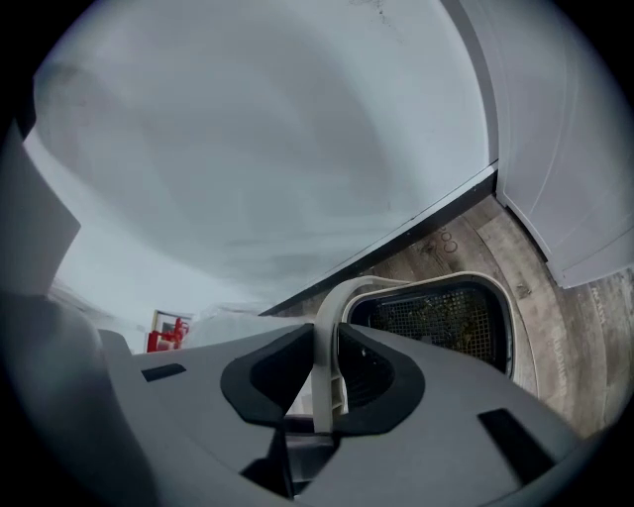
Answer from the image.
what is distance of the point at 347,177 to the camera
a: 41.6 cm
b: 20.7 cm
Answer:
b
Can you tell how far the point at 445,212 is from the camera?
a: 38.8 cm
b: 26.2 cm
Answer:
b
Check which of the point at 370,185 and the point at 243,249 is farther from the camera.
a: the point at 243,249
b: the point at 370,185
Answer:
a
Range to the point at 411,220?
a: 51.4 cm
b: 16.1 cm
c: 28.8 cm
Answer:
c
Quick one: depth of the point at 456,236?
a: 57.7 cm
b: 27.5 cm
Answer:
b
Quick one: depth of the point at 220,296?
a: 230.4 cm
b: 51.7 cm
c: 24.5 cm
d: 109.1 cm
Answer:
b
